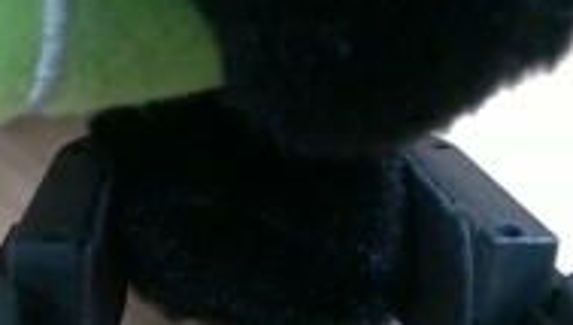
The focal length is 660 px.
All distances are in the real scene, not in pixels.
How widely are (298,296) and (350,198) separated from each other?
1.4cm

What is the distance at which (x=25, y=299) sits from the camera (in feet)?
0.22

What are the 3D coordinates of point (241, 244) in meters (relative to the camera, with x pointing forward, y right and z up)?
(0.082, -0.006, -0.010)

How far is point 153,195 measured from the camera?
0.08m

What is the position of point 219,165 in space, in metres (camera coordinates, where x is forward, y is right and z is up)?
(0.083, -0.009, 0.000)

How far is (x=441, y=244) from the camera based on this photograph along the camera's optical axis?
0.259 feet

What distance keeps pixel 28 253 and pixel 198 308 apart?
2.6 centimetres

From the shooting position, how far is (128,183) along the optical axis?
0.274 ft

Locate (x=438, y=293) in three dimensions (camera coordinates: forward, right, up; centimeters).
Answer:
(8.1, 1.7, -1.5)

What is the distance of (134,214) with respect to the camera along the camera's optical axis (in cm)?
8.2

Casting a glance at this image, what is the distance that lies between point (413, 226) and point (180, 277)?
0.099 feet

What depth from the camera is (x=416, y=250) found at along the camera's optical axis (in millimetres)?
86

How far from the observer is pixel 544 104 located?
0.14 m

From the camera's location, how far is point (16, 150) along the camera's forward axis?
0.10m

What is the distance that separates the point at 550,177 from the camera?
130 millimetres
